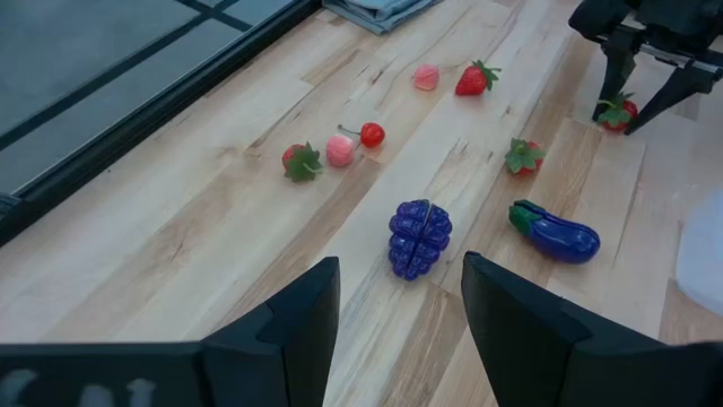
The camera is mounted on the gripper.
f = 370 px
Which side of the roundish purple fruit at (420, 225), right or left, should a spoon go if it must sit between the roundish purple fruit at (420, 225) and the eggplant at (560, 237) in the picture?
Right
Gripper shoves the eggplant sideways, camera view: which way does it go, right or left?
Right
